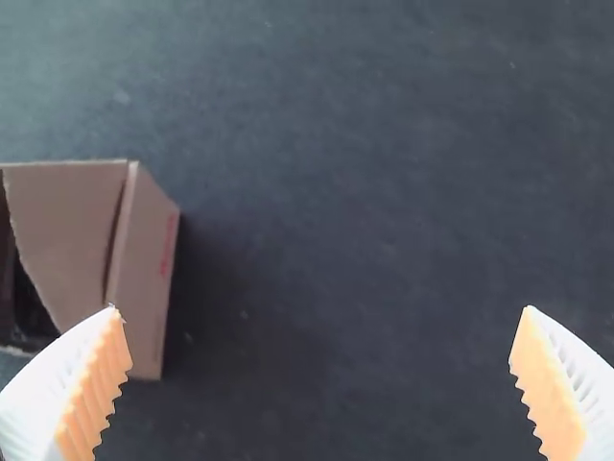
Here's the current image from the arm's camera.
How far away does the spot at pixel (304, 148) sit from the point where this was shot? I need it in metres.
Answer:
0.394m
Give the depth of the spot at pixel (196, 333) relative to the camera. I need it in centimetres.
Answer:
35.8cm
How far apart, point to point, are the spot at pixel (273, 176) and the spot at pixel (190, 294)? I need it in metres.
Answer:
0.106m
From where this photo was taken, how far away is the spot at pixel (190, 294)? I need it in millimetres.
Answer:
367mm
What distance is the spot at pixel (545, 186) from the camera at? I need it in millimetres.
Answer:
369mm
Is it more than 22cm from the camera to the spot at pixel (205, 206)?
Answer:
yep
